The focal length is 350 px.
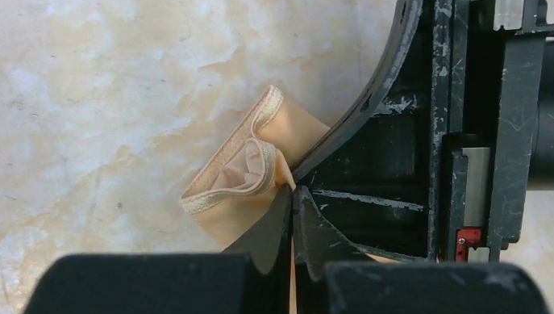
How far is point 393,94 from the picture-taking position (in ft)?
0.395

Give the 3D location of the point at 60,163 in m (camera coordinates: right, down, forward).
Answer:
(-0.100, 0.003, 0.166)

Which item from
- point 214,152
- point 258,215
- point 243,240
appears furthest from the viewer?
point 214,152

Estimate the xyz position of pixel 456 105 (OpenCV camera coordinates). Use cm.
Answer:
(5.8, -1.7, 11.0)

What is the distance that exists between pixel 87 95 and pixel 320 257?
0.488ft

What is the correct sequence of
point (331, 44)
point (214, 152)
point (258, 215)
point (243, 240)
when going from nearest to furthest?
point (243, 240)
point (258, 215)
point (214, 152)
point (331, 44)

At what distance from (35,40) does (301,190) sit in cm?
14.7

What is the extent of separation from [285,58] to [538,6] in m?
0.127

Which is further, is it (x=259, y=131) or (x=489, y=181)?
(x=259, y=131)

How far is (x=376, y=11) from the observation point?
21.2 centimetres

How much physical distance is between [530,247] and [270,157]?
185mm

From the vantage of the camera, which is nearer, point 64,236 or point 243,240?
point 243,240

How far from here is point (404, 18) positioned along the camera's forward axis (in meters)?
0.109

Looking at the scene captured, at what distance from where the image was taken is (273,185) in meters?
0.148

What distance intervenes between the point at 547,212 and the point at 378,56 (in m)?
0.151

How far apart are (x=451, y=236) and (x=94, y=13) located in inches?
7.55

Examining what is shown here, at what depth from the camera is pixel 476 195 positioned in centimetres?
11.1

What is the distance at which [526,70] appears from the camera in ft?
0.310

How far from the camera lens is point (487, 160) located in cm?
10.7

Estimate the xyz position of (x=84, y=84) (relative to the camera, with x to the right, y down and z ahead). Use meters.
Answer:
(-0.093, -0.035, 0.172)

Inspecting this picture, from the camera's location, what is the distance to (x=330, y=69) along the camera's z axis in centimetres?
20.0

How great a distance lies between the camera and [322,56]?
200 mm

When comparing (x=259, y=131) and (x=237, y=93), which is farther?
(x=237, y=93)
